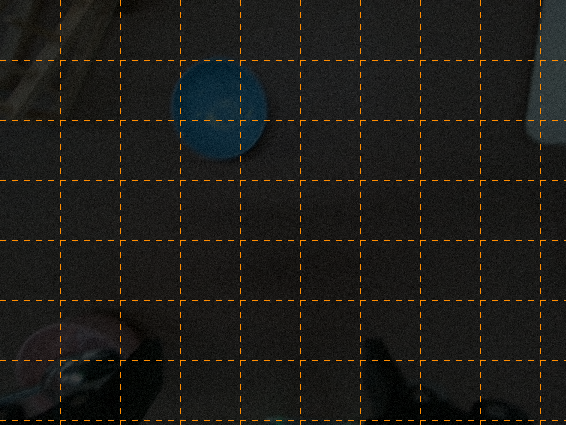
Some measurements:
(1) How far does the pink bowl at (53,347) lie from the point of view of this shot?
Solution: Roughly 23.3 inches.
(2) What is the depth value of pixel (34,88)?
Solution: Depth: 17.8 inches.
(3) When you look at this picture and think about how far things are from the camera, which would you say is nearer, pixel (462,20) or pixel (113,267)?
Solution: Pixel (462,20) is closer.
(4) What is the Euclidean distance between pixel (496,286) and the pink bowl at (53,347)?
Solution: Roughly 29.8 inches in a straight line.
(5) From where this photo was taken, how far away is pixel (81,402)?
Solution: Somewhere near 4.0 inches.
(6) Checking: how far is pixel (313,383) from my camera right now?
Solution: Roughly 24.4 inches from the viewpoint.
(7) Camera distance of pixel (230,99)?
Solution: Estimated at 19.8 inches.
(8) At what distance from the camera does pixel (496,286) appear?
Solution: Maybe 21.8 inches.
